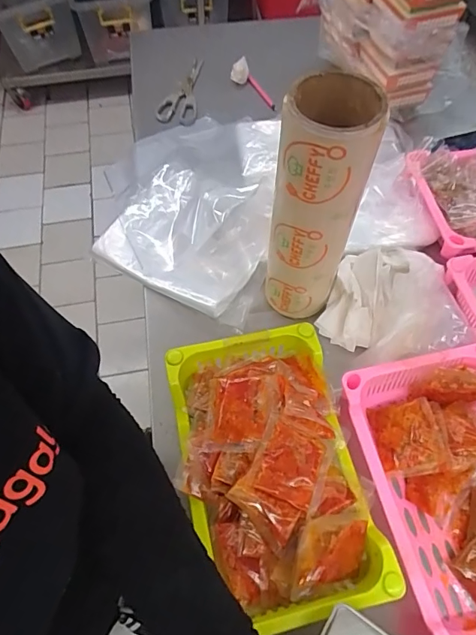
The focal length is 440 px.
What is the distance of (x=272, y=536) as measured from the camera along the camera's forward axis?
1.499 ft

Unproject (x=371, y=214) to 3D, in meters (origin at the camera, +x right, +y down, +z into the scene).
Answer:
(0.202, -0.157, 0.668)

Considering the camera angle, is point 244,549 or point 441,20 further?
point 441,20

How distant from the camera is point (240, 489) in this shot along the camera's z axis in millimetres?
460

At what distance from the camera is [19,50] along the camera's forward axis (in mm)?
1737

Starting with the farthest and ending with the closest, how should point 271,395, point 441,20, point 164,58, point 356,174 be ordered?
point 164,58
point 441,20
point 271,395
point 356,174

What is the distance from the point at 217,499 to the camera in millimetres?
489

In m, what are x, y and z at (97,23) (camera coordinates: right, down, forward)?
(-0.541, -1.135, 1.699)

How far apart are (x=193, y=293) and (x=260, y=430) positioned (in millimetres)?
225

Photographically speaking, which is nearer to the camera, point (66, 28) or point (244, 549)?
point (244, 549)

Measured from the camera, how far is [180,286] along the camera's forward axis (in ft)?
2.09

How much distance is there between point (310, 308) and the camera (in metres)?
0.60

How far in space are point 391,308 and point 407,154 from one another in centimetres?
28.9

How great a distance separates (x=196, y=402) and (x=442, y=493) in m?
0.30

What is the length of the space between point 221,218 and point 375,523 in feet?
1.45

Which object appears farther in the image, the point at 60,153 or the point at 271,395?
the point at 60,153

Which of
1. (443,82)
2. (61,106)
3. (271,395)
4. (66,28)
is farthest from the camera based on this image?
(61,106)

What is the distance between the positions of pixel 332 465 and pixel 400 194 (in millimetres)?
418

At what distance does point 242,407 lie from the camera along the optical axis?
0.51 meters

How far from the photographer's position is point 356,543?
0.45m

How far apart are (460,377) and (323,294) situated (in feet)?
0.64

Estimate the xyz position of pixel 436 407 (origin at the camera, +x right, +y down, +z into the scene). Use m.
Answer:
(0.246, 0.112, 0.544)

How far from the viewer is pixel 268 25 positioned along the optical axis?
94.7 centimetres
